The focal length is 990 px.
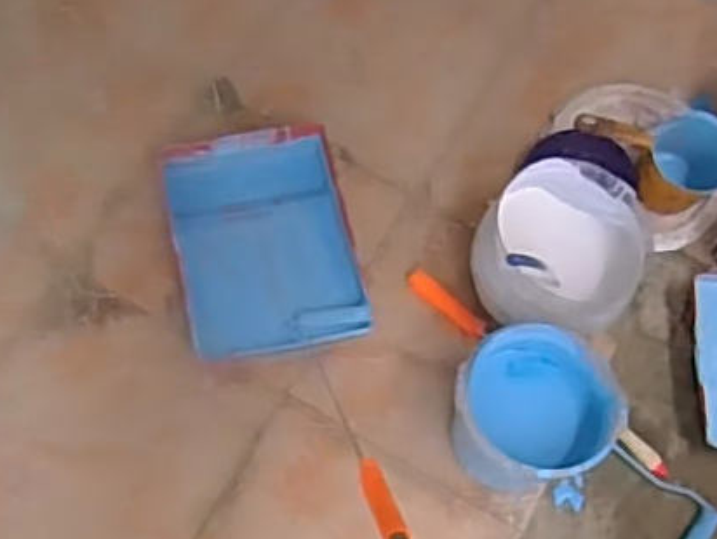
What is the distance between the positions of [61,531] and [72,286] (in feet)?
1.30

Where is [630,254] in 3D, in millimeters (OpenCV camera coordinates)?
(411, -21, 1539)

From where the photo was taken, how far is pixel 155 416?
1.48m

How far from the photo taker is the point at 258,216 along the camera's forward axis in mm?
1575

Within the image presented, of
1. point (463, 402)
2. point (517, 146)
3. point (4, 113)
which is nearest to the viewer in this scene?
point (463, 402)

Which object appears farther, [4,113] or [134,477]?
[4,113]

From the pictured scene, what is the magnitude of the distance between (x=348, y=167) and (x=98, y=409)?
609 mm

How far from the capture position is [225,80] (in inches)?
69.19

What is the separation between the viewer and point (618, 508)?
1.51 m

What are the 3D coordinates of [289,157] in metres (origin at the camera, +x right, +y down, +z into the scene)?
(-0.114, -0.184, 1.632)

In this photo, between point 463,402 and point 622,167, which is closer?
point 463,402

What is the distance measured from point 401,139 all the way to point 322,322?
42.2 cm

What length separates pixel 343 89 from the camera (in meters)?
1.80

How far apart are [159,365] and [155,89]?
1.651ft

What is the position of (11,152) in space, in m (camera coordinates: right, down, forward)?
(-0.584, -0.198, 1.636)

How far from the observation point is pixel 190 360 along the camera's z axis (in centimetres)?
151.3

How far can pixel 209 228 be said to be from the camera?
1.55m

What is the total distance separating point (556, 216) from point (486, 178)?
10.41 inches

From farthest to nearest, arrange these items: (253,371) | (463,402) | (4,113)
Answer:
(4,113) → (253,371) → (463,402)

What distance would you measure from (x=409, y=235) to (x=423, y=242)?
0.085ft

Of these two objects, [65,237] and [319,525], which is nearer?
[319,525]

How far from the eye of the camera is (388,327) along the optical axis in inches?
61.58

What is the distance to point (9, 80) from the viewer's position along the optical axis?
1.68 meters
